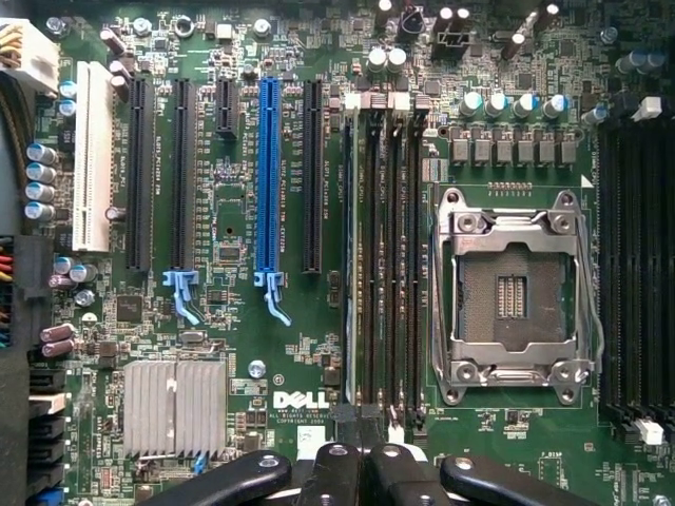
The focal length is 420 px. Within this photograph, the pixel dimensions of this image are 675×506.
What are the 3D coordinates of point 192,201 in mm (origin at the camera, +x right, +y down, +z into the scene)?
(-69, -27, 198)

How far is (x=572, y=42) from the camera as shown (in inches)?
8.03

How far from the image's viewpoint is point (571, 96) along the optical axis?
0.203m

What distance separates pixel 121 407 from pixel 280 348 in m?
0.081

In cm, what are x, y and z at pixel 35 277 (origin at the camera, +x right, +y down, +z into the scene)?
(-13.4, 0.9, 18.3)

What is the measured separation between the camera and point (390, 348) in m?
0.197

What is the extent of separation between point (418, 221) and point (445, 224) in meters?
0.013

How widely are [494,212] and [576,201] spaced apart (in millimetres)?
42

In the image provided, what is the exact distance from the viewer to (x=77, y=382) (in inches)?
7.75

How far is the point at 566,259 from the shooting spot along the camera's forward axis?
0.198m

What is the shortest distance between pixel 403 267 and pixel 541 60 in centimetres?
12.4

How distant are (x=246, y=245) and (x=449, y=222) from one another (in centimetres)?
9.8

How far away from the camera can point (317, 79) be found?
7.57 inches

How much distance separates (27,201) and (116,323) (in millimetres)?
72

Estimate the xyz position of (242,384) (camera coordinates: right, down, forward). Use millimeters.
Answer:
(-45, 60, 198)

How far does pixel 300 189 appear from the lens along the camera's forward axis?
20.1 centimetres

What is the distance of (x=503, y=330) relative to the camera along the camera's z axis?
7.75 inches

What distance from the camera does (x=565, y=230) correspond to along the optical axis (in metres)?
0.196
